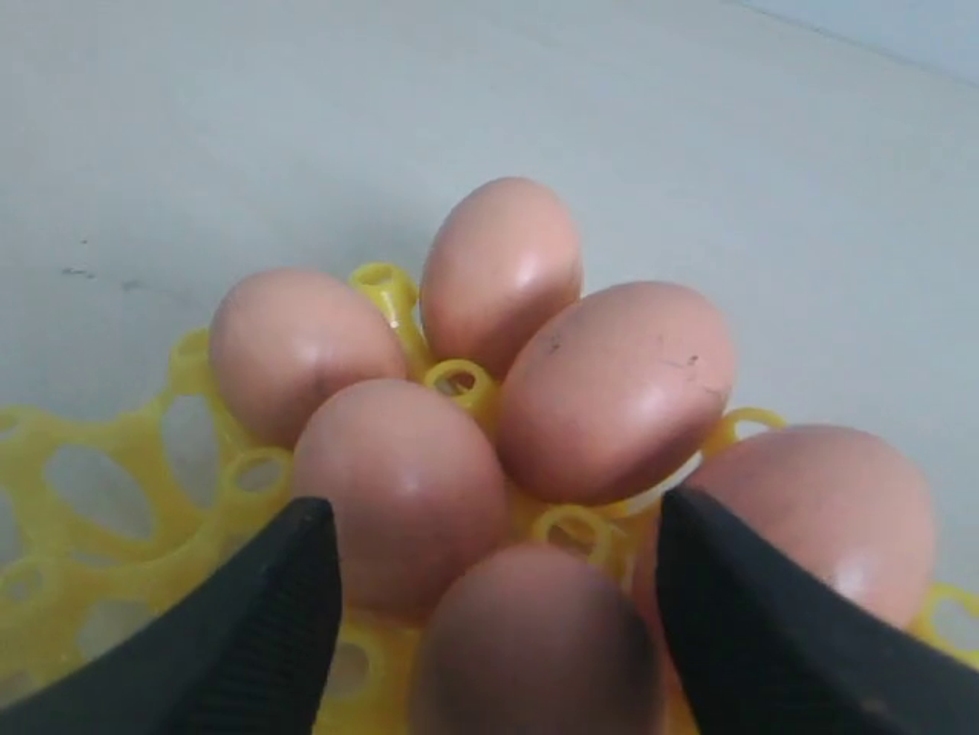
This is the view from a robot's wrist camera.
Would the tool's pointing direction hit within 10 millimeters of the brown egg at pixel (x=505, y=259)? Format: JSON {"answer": false}
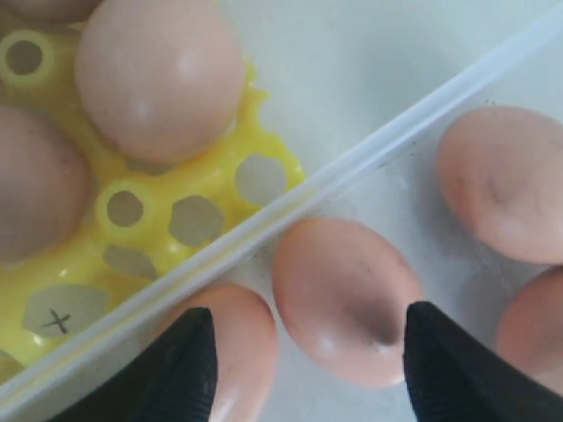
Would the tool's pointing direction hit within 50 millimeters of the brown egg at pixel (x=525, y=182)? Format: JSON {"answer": false}
